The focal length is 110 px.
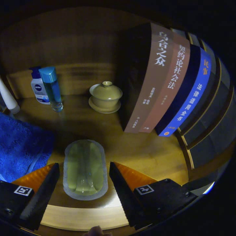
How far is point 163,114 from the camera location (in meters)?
0.22

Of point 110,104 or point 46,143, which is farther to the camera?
point 110,104

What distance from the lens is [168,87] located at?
6.31 inches

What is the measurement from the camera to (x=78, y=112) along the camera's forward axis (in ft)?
0.89

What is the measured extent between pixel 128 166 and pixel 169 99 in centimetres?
16.5

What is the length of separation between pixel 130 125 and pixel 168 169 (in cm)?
15.4

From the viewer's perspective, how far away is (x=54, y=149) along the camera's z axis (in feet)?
0.60

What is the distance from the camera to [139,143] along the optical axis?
23.9 centimetres

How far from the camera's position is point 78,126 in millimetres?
240

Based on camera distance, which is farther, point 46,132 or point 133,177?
point 46,132

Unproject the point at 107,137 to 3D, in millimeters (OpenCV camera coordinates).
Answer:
(-21, 49, 236)

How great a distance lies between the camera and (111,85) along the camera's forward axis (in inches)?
9.87

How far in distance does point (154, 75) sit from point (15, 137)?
10.00 inches

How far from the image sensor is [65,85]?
11.25 inches

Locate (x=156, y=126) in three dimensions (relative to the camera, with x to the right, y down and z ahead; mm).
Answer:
(105, 24, 273)

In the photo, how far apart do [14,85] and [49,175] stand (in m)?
0.36

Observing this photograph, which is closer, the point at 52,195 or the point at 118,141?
the point at 52,195
